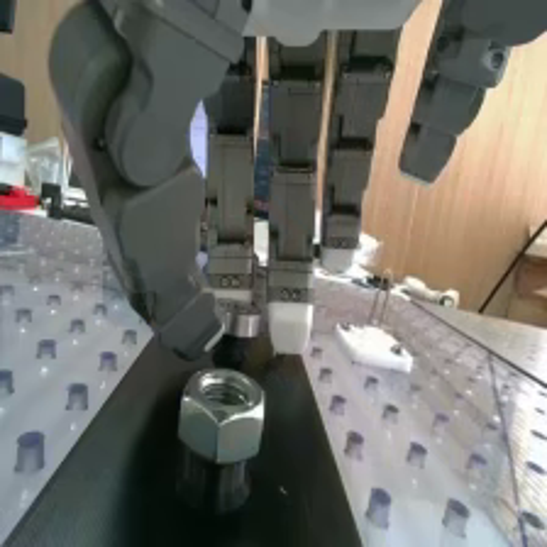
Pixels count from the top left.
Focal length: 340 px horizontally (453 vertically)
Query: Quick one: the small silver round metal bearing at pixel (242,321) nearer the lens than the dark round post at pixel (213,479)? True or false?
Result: False
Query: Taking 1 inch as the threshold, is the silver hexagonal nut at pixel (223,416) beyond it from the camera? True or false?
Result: True
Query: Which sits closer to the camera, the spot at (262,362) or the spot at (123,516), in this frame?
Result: The spot at (123,516)
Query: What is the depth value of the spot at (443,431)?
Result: Roughly 5.5 inches
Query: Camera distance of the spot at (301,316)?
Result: Roughly 5.7 inches
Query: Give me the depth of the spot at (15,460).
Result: Roughly 3.3 inches
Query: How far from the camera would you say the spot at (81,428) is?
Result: Roughly 3.9 inches
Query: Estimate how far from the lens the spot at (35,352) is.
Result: Roughly 5.1 inches
